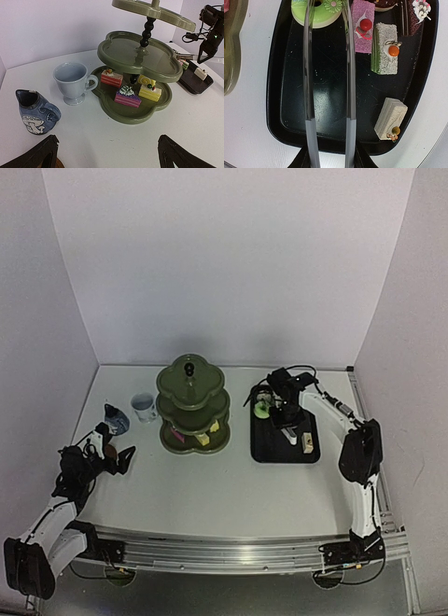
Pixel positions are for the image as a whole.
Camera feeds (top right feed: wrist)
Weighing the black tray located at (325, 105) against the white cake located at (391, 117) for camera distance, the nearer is the white cake.
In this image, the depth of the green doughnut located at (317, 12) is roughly 0.13 m.
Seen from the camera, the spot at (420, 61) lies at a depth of 0.17 m.
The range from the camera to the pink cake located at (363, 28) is 0.12 m.
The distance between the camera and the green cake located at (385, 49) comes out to 0.13 m.
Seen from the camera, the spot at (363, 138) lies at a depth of 0.21 m.
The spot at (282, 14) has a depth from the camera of 0.13 m.
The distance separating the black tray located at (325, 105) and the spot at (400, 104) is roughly 0.12 m.
